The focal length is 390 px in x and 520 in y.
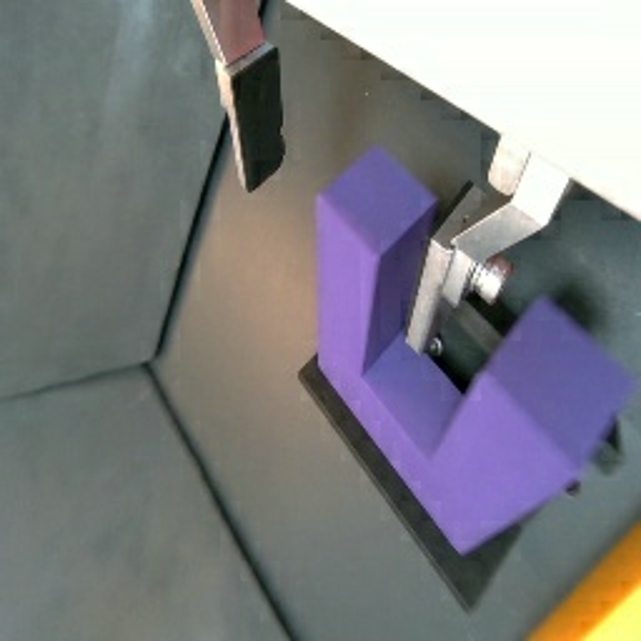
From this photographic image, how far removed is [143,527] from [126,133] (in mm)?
235

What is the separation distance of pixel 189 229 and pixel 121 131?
2.77 inches

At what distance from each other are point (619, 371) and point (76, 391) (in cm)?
41.3

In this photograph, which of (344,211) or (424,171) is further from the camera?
(424,171)

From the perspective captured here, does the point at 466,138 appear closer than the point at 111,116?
Yes

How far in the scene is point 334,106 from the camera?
0.238 metres

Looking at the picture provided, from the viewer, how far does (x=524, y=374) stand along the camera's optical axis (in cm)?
10.9

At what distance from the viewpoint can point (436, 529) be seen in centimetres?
18.7

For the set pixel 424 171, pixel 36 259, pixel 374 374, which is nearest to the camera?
pixel 374 374

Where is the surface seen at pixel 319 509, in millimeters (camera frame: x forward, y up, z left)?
(268, -98, -4)

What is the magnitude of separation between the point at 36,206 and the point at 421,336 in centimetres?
31.8

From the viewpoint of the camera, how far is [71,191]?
301 mm

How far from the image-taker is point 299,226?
260mm

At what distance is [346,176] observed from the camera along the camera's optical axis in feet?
0.462

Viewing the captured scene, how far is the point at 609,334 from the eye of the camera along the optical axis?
166 mm

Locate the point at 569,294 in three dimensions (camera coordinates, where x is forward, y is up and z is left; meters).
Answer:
(0.174, 0.009, -0.115)

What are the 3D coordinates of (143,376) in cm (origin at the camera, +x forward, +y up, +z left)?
(37.4, -4.1, 16.3)

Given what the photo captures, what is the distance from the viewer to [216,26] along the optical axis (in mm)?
128

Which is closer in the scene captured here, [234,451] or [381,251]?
[381,251]

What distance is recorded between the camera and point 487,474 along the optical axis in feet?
0.429

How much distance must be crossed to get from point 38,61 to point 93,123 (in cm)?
4.2

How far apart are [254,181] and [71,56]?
7.71 inches

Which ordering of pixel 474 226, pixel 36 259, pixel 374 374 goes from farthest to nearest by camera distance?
pixel 36 259 > pixel 374 374 > pixel 474 226
